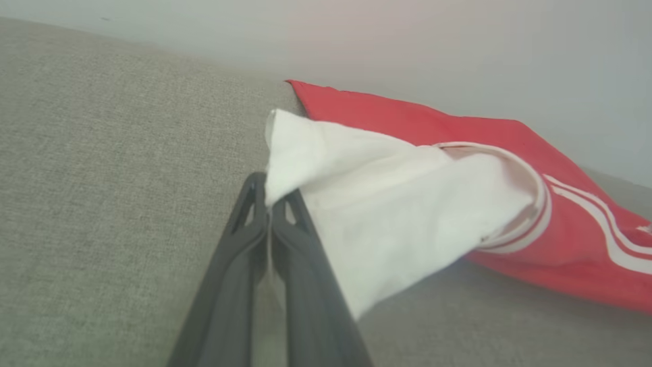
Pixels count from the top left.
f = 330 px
> How much distance separates the camera from pixel <467, 329>?
198 mm
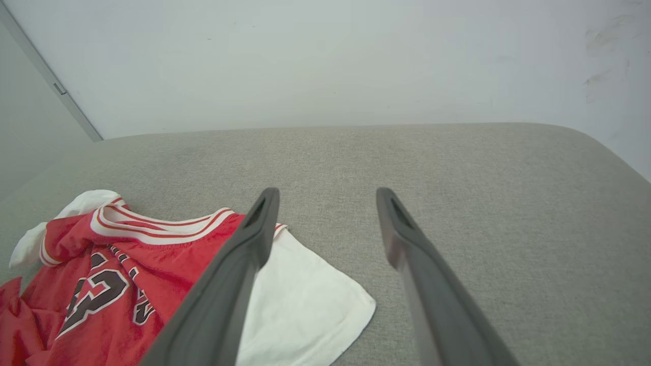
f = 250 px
> How much distance separates the camera from pixel <103, 130>?
816 mm
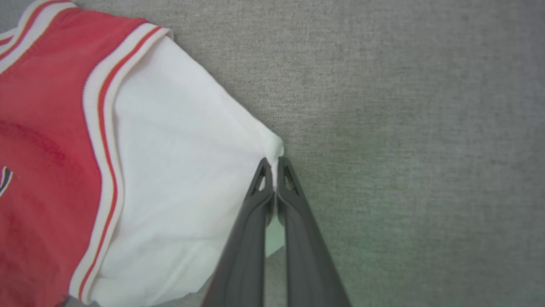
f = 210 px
> How much distance separates the camera from pixel <424, 137>?
96 mm
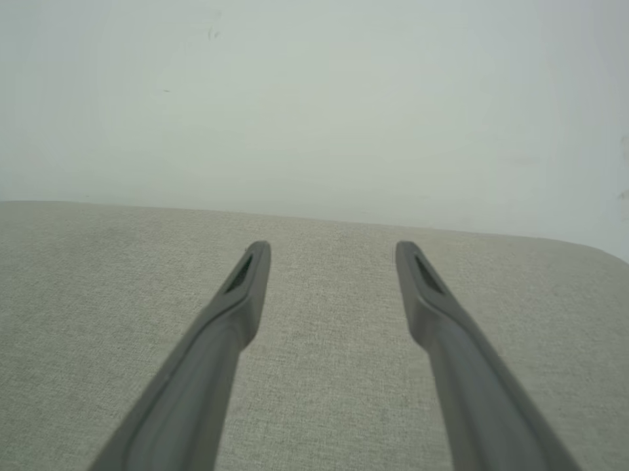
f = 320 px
> How much distance separates the camera from pixel <189, 290>?
331 mm
